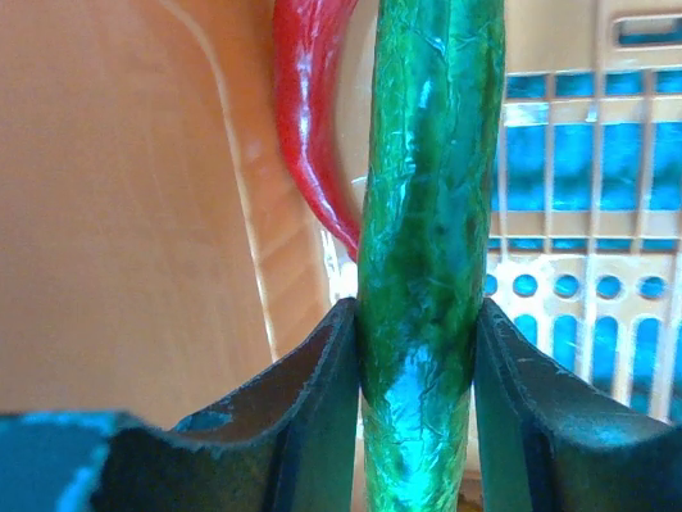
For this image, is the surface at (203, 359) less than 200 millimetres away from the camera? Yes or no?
Yes
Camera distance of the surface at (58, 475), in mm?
The surface at (58, 475) sits about 35 millimetres away.
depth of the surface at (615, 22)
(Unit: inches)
The depth is 6.4 inches.
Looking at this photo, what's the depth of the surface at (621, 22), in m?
The camera is 0.161 metres from the surface at (621, 22).
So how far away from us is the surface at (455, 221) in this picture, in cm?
Looks like 11.2 centimetres.
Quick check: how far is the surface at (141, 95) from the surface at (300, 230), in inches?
roughly 3.4 inches
